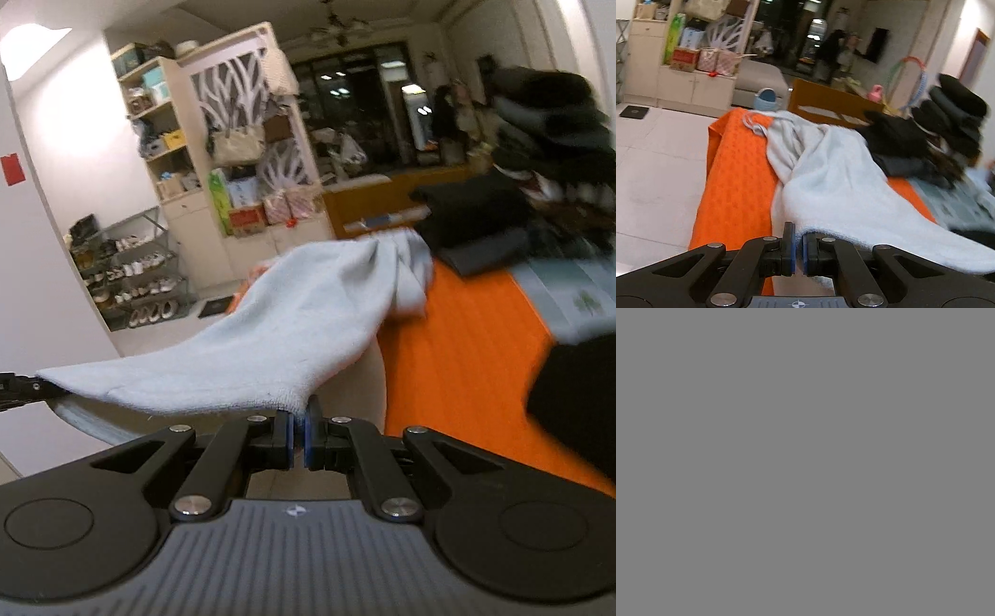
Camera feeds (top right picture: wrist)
Question: Which one is more in the foreground, the spot at (863, 61) or the spot at (650, 70)?
Answer: The spot at (650, 70), I think.

Question: If I'm looking through this camera, how far away is the spot at (918, 60)?
Answer: Somewhere near 2.93m.

Question: Estimate the distance between the camera and the spot at (724, 37).
Answer: Maybe 2.33m.

Question: If you measured from the camera, would the spot at (778, 77) or the spot at (629, 7) be closer?
Answer: The spot at (629, 7).

